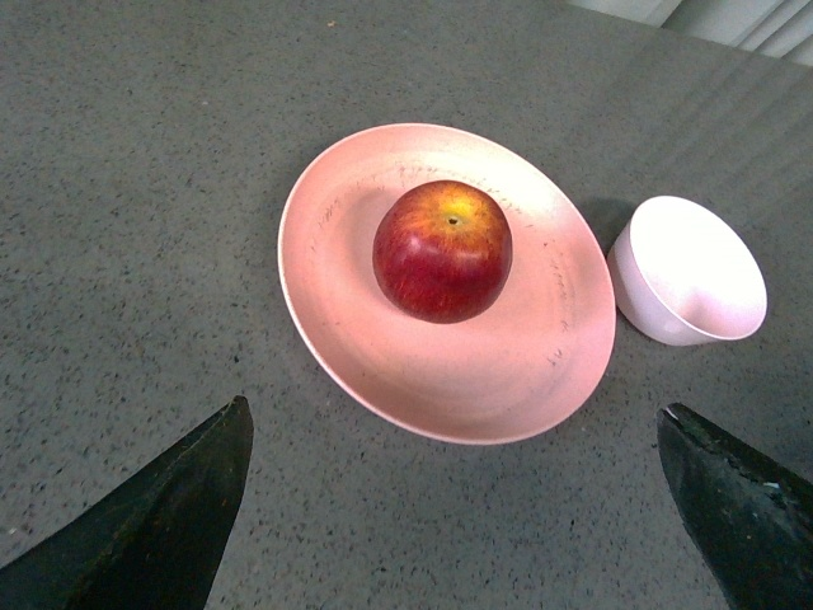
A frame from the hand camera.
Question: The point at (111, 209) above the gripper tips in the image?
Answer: Yes

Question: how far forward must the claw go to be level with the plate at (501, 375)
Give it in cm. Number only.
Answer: 17.7

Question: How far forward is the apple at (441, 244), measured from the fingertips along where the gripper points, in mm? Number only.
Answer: 168

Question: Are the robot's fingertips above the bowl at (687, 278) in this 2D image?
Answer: No

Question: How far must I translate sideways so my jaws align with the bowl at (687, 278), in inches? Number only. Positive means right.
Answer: 8.7

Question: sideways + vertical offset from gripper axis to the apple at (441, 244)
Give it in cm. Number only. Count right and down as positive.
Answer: 1.0, 3.2

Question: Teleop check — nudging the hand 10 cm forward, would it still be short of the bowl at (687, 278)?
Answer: Yes

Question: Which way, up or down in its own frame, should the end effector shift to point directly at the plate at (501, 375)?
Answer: down

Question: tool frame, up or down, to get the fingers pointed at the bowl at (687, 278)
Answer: down

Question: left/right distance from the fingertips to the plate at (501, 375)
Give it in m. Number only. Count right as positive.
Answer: 0.051

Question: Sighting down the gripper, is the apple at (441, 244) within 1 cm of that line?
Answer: No

